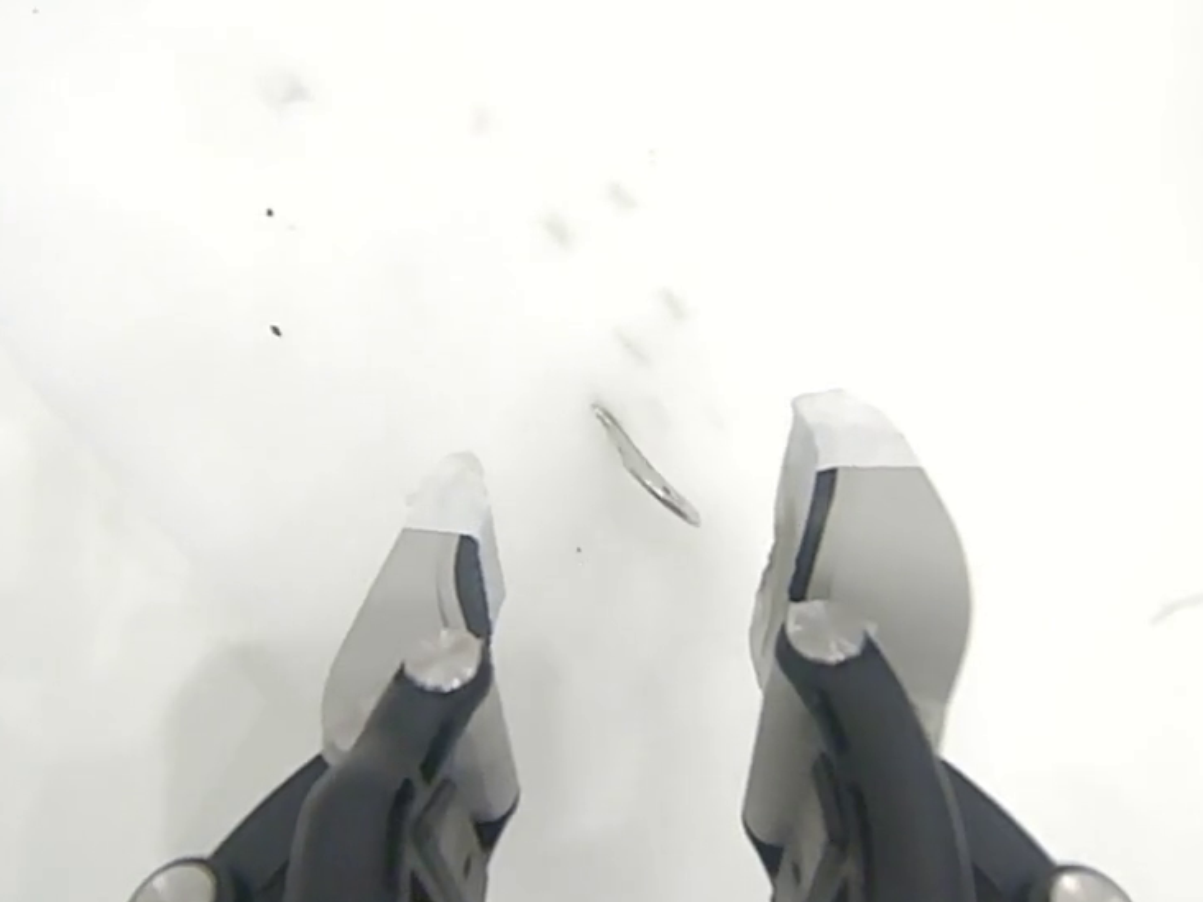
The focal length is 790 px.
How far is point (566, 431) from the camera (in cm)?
15.9
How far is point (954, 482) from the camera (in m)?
0.172
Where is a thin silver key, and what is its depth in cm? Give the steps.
Location: (646, 467)
Edge pixels: (592, 408), (690, 525)
Size in pixels = √((690 − 592)² + (525 − 408)²) = 153 px
Real size ≈ 3.1 cm
Depth = focal length × real size ÷ size in pixels = 790 × 3.1 ÷ 153 = 16.0 cm
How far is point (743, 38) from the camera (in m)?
0.190
